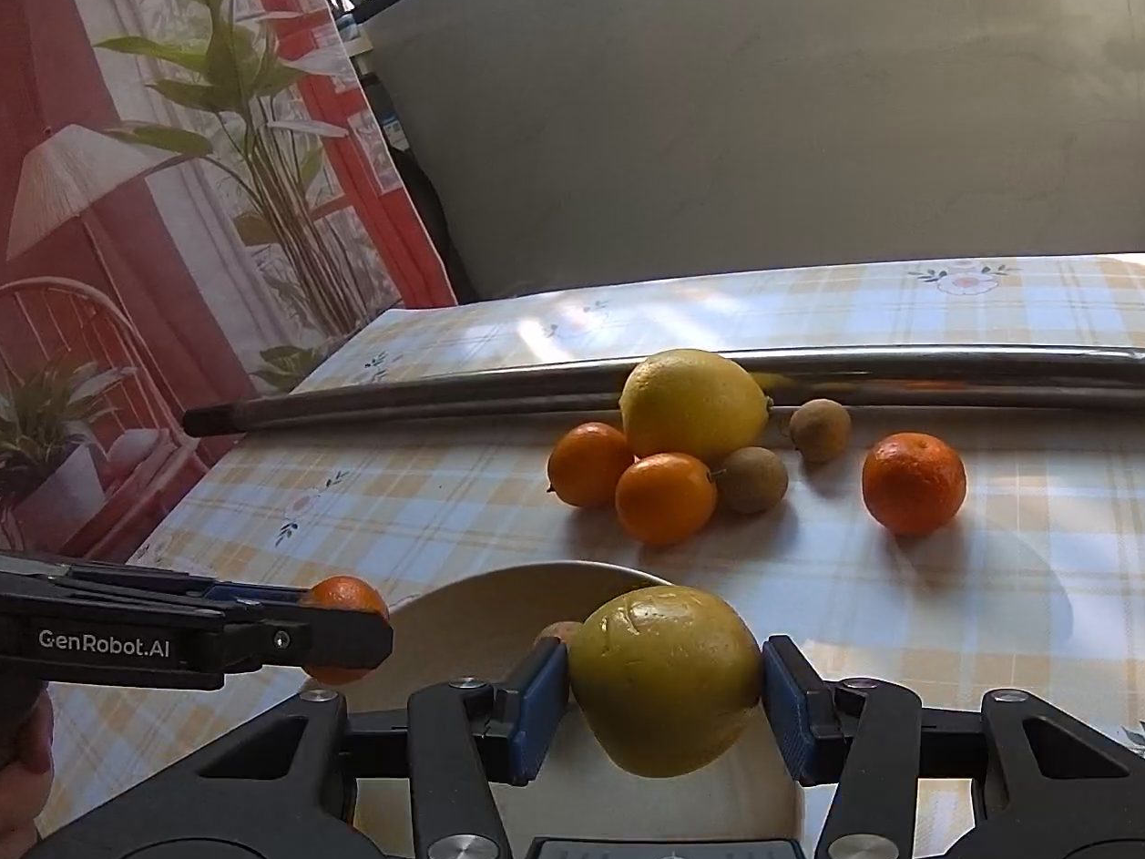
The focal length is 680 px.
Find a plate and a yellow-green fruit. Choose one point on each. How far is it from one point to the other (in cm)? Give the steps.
Plate: pixel (478, 605), depth: about 25.2 cm
Yellow-green fruit: pixel (667, 682), depth: about 12.2 cm
Offset across the image: about 7.2 cm
Depth offset = 25.2 - 12.2 = 13.0 cm
Distance = sqrt(offset across the image^2 + depth offset^2) = sqrt(7.2^2 + 13.0^2) = 14.9 cm
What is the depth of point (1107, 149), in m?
0.994
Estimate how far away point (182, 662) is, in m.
0.128
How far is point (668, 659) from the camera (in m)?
0.123
